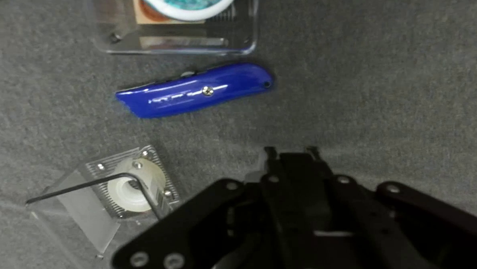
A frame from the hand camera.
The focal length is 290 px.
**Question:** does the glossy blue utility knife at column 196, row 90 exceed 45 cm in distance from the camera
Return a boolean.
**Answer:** False

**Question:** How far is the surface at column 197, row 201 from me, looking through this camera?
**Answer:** 10.9 cm or so.

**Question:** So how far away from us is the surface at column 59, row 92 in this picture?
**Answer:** About 27.6 cm from the camera.

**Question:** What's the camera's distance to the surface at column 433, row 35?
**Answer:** About 25.2 cm from the camera.

